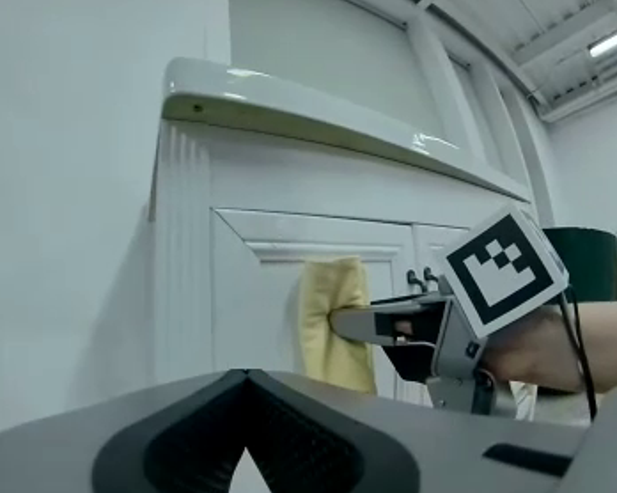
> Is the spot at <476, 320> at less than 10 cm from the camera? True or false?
false
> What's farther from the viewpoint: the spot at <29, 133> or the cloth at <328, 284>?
The spot at <29, 133> is the farther one.
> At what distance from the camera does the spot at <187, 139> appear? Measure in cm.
Close to 23.2 cm.
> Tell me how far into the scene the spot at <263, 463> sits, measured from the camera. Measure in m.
The camera is 0.090 m from the spot at <263, 463>.
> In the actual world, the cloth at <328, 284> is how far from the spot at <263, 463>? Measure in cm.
Estimated: 18.9 cm.
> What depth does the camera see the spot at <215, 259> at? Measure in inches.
9.2 in.
